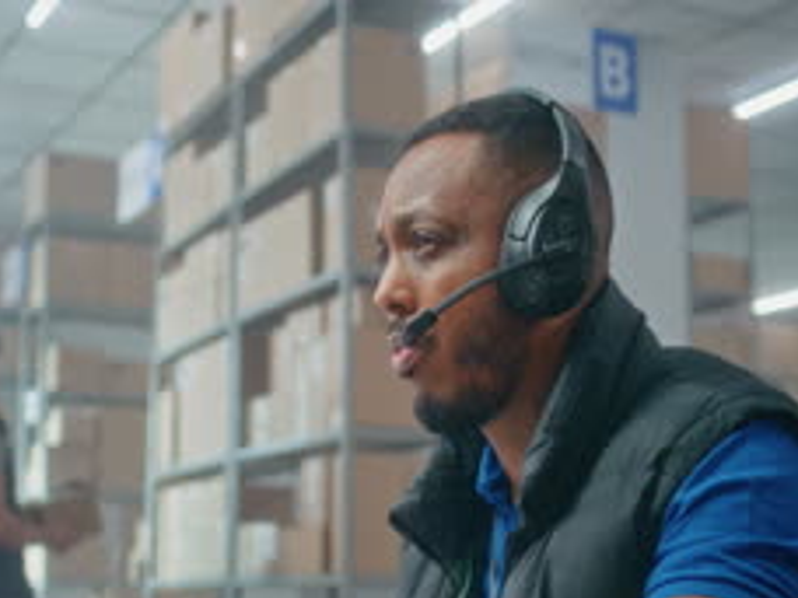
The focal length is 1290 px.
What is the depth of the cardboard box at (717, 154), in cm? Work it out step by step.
Edge pixels: (718, 105), (719, 200)
Real span ≈ 33.1 cm
Span in the image = sqrt((719 - 718)^2 + (200 - 105)^2) = 95 px
Depth = focal length * real span / span in the image = 1290 * 33.1 / 95 = 449.5 cm
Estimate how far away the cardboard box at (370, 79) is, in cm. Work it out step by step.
Edge pixels: (308, 78), (424, 78)
Real span ≈ 29.9 cm
Span in the image = 424 - 308 = 116 px
Depth = focal length * real span / span in the image = 1290 * 29.9 / 116 = 332.5 cm
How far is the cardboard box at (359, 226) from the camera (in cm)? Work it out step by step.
Edge pixels: (366, 167), (358, 272)
Real span ≈ 26.3 cm
Span in the image = sqrt((366 - 358)^2 + (272 - 167)^2) = 105 px
Depth = focal length * real span / span in the image = 1290 * 26.3 / 105 = 323.1 cm
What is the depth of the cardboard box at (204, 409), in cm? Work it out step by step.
Edge pixels: (201, 347), (200, 459)
Real span ≈ 34.8 cm
Span in the image = sqrt((201 - 200)^2 + (459 - 347)^2) = 112 px
Depth = focal length * real span / span in the image = 1290 * 34.8 / 112 = 400.8 cm
